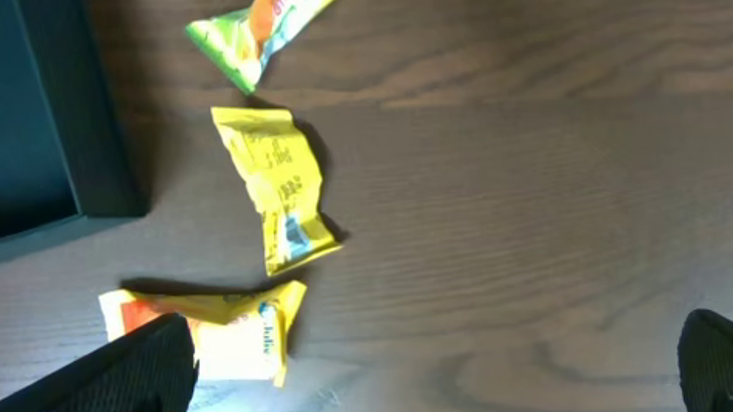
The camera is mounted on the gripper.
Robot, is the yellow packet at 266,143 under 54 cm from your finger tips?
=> Yes
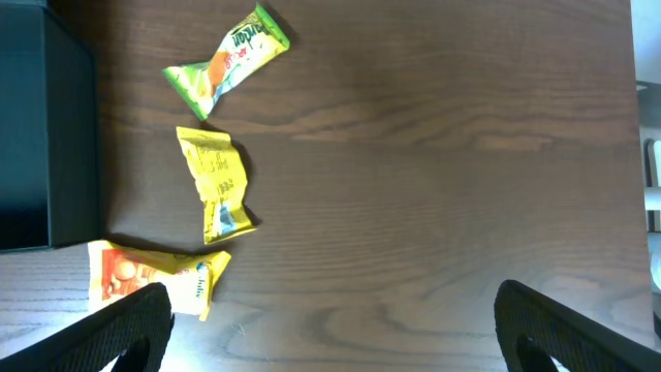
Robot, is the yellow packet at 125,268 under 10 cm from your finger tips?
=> No
